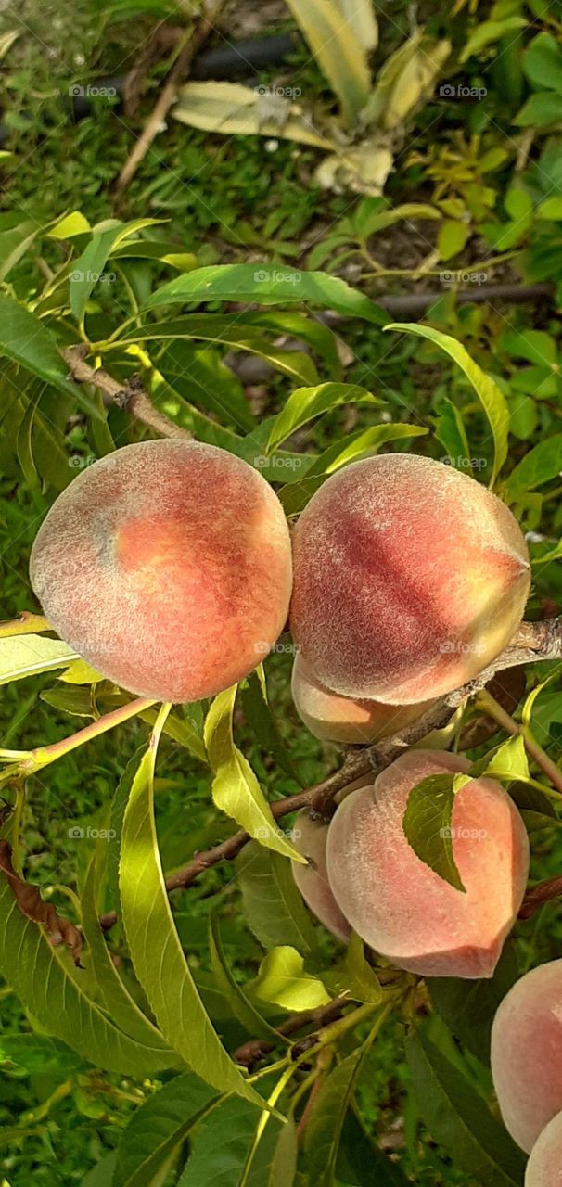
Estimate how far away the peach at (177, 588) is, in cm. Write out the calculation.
Opposite edges: (172, 438), (172, 704)
True size: about 6.2 cm
Size in the image = 704 - 438 = 266 px
Focal length: about 2130 px
Depth = focal length * true size / size in the image = 2130 * 6.2 / 266 = 49.6 cm
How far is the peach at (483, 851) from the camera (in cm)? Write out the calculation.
Opposite edges: (428, 751), (428, 978)
True size: about 5.9 cm
Size in the image = 978 - 751 = 227 px
Depth = focal length * true size / size in the image = 2130 * 5.9 / 227 = 55.4 cm
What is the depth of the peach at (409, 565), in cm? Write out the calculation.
Opposite edges: (409, 454), (409, 706)
True size: about 6.0 cm
Size in the image = 706 - 454 = 252 px
Depth = focal length * true size / size in the image = 2130 * 6.0 / 252 = 50.7 cm
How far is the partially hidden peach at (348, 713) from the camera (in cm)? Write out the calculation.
Opposite edges: (294, 658), (430, 707)
True size: about 4.0 cm
Size in the image = sqrt((430 - 294)^2 + (707 - 658)^2) = 145 px
Depth = focal length * true size / size in the image = 2130 * 4.0 / 145 = 58.8 cm
